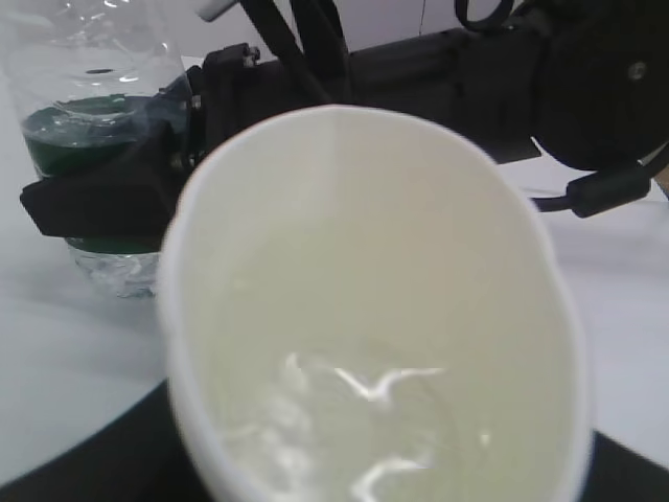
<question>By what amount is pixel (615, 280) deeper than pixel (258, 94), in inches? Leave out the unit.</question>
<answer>2.6</answer>
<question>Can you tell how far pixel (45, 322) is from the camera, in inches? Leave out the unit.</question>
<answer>8.7</answer>
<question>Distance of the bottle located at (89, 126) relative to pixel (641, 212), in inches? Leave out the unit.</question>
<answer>12.2</answer>
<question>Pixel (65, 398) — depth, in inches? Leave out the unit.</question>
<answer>7.5</answer>
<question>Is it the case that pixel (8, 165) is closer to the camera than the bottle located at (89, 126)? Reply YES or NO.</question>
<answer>NO</answer>
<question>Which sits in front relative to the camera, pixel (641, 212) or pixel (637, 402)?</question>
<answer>pixel (637, 402)</answer>
